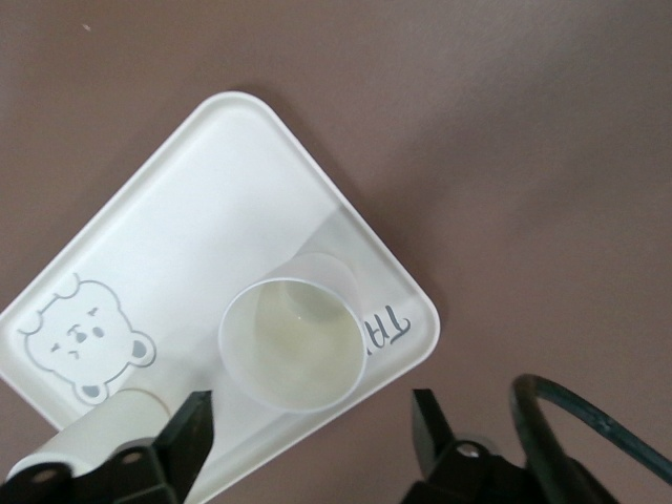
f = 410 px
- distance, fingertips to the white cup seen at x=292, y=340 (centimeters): 12
